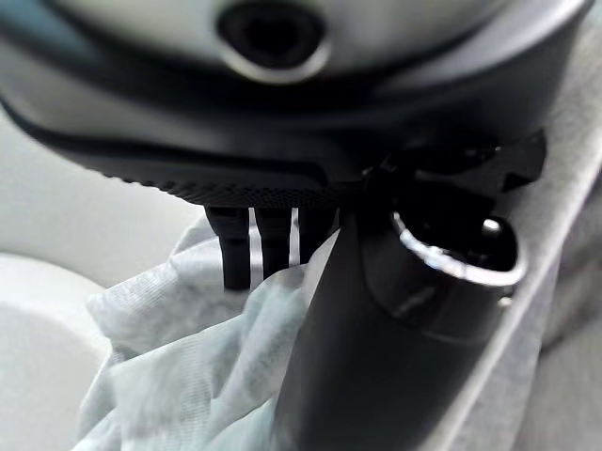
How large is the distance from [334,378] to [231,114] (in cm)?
6.3

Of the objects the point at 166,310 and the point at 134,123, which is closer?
the point at 134,123

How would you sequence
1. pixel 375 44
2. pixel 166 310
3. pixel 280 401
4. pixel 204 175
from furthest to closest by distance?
pixel 166 310 > pixel 280 401 > pixel 204 175 > pixel 375 44

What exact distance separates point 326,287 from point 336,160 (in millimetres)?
33

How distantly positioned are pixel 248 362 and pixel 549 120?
0.378 feet

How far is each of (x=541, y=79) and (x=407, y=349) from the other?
0.186 ft

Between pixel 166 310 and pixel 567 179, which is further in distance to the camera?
pixel 166 310

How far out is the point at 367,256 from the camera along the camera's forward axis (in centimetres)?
6.1

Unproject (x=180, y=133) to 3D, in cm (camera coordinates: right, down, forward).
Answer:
(-2.6, -2.0, 5.5)

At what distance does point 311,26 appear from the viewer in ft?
0.146

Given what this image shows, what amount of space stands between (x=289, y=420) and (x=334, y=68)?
92 millimetres

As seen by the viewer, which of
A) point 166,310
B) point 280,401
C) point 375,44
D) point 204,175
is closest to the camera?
point 375,44

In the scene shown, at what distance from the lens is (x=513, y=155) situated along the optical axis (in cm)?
6.2

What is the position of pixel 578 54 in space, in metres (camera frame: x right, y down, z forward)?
(0.066, -0.046, 0.070)

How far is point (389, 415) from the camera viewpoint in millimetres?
67

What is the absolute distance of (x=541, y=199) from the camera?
73mm

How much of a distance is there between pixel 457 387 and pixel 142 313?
138 millimetres

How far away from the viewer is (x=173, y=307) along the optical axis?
142 millimetres

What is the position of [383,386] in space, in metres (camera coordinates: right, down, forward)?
(0.016, 0.034, 0.065)

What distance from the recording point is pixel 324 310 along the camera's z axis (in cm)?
7.4

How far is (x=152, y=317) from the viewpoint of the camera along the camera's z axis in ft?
0.460

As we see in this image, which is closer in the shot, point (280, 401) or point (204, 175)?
point (204, 175)

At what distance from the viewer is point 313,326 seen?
7.9 cm
